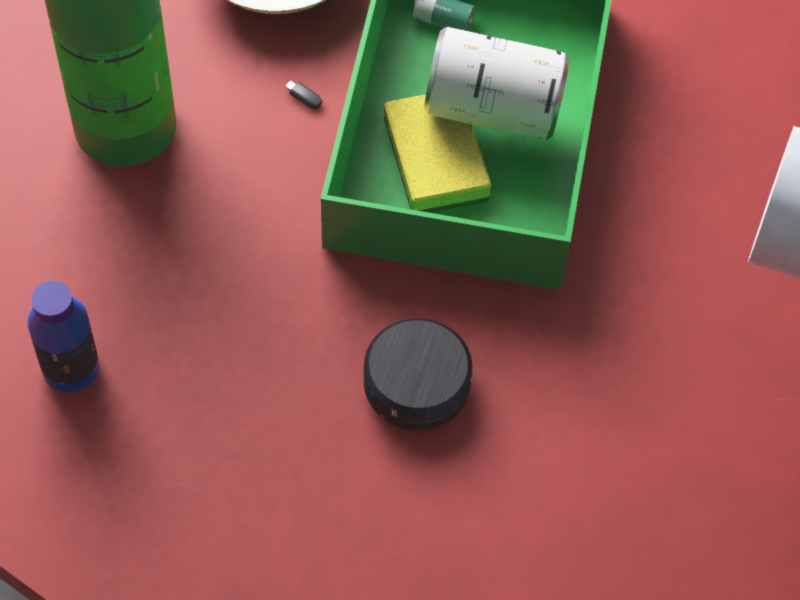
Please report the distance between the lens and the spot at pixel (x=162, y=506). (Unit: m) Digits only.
1.42
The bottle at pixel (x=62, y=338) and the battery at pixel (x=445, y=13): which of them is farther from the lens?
battery
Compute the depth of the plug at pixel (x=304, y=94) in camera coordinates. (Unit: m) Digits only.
1.60
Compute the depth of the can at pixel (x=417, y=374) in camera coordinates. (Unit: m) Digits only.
1.44
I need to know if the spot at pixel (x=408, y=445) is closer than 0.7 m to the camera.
No
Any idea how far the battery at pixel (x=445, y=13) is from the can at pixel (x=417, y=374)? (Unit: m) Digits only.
0.36
